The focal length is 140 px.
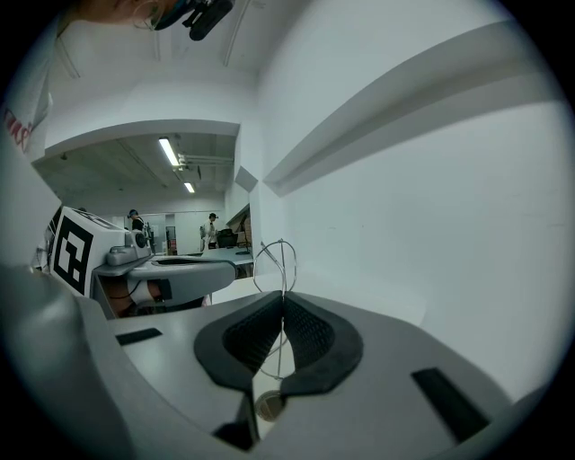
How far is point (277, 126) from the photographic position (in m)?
0.809

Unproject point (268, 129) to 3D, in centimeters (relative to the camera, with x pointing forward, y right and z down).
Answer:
(95.4, -15.6, -78.5)

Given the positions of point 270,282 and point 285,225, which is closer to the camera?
point 270,282

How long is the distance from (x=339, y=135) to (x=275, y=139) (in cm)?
47.7

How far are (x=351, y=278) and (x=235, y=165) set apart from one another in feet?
4.644

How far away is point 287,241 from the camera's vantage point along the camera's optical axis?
44.55 inches

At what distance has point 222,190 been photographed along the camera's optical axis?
561.1 centimetres

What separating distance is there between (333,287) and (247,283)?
0.472 m

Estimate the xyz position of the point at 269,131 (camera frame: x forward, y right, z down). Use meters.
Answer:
(0.922, -0.136, -0.740)

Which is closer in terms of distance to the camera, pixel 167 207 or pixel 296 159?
pixel 296 159

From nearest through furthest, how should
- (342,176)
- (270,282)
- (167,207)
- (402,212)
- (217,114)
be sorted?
(402,212)
(342,176)
(270,282)
(217,114)
(167,207)

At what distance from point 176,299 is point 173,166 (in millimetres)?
4233

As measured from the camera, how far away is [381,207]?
448 millimetres

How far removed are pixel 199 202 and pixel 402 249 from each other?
6.876m

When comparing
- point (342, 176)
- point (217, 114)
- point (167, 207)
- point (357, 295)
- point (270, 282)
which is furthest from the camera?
point (167, 207)

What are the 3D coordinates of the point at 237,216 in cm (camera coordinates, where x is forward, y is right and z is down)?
(297.9, -113.6, -25.1)

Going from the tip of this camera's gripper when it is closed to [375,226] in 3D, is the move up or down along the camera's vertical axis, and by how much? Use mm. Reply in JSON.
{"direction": "up", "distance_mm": 54}

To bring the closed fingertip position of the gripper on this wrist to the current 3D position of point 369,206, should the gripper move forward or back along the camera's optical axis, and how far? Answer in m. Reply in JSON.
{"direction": "forward", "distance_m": 0.386}

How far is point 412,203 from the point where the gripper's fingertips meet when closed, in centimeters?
49.4

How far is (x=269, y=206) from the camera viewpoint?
1.136 m

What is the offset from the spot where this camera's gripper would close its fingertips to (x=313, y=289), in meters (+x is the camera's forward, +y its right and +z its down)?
(0.507, 0.130, 0.249)

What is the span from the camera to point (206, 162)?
2.842 metres

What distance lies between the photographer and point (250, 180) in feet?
3.884

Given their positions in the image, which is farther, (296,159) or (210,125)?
(210,125)

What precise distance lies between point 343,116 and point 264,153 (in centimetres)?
77.4

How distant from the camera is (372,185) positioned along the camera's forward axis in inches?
18.53

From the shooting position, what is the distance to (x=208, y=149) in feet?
9.937
